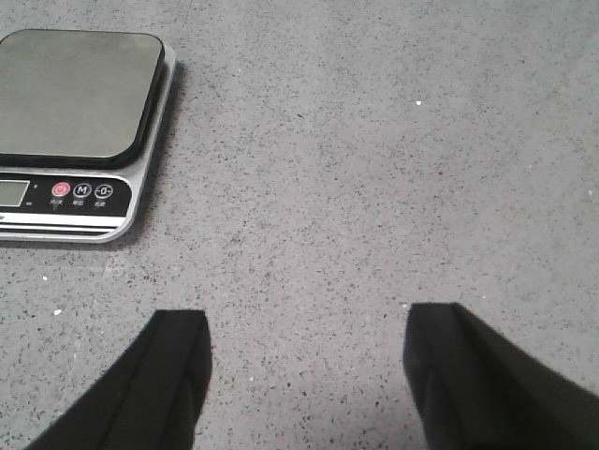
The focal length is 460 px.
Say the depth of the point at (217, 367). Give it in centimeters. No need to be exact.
Close to 27 centimeters.
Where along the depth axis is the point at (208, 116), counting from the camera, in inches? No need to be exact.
The depth is 15 inches.
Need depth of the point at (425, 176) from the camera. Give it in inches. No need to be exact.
About 14 inches.
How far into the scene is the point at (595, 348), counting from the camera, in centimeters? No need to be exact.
29 centimeters or so.
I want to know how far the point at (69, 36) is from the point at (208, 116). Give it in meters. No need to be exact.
I get 0.13 meters.
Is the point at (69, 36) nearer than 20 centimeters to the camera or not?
no
